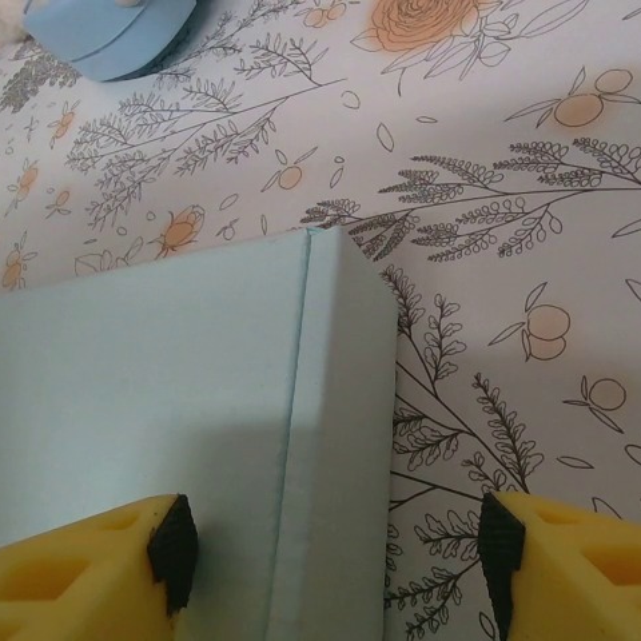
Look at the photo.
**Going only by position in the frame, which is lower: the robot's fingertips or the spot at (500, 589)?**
The spot at (500, 589).

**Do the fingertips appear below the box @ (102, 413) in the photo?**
Yes.

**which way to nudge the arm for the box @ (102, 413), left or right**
Left.

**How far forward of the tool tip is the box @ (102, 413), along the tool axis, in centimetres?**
About 2.7cm.

